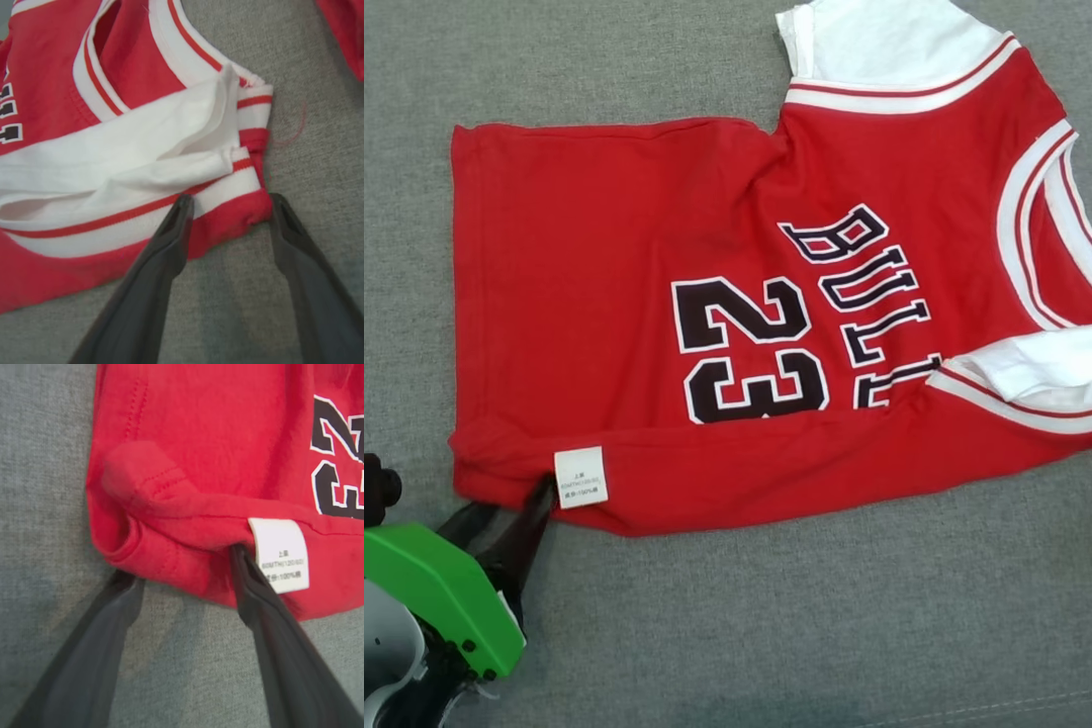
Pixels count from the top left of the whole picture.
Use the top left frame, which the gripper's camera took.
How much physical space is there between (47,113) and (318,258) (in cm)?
17.6

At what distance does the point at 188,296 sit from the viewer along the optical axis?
0.107 m

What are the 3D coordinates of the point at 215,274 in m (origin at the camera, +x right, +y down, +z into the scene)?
(0.014, 0.039, 0.104)

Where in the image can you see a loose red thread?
(301, 124)

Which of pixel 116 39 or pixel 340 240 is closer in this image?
pixel 340 240

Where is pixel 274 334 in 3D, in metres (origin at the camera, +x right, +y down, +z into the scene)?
(0.034, 0.057, 0.088)

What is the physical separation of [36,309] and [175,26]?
0.175 meters

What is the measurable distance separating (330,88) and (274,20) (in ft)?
0.160

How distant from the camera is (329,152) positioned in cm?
9.1

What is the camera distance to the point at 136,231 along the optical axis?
0.389 feet

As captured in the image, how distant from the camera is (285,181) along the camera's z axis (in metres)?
0.096

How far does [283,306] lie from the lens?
88mm

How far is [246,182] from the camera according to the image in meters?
0.101

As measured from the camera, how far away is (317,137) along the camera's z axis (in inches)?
3.70

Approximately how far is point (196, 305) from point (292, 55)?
0.388 ft

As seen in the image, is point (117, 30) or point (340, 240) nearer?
point (340, 240)

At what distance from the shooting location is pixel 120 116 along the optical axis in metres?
0.131
